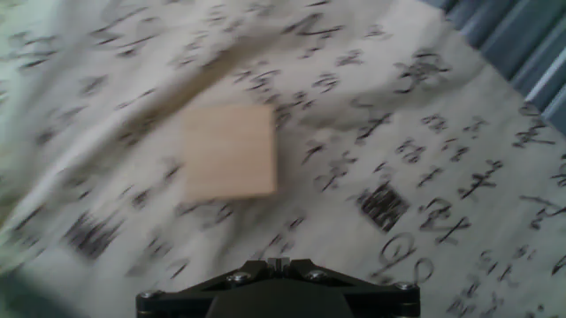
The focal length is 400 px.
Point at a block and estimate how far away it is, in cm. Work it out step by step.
Position in the image: (228, 169)
Endpoints: (226, 106), (231, 198)
Span in the image = √((231 − 226)² + (198 − 106)²) = 92 px
True span ≈ 6.0 cm
Distance = focal length × true span ÷ span in the image = 400 × 6.0 ÷ 92 = 26.1 cm
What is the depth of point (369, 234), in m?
0.313
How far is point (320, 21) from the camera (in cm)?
31.7
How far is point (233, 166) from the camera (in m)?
0.257
